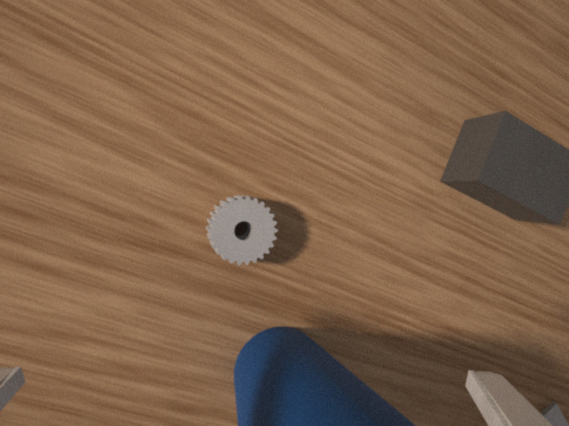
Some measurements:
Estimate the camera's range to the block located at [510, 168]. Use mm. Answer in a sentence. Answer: In this image, the depth of the block located at [510, 168] is roughly 196 millimetres.
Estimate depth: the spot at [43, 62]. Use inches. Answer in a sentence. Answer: The spot at [43, 62] sits 6.5 inches from the camera.
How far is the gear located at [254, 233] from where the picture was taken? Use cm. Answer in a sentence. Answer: The camera sees the gear located at [254, 233] at a depth of 17.6 centimetres.
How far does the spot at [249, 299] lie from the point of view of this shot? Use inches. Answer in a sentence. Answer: Looking through the camera, the spot at [249, 299] is about 7.7 inches away.
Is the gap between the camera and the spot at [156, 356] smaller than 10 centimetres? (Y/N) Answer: N
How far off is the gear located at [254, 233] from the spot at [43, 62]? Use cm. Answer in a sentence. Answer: The direct distance between the spot at [43, 62] and the gear located at [254, 233] works out to 11.7 centimetres.
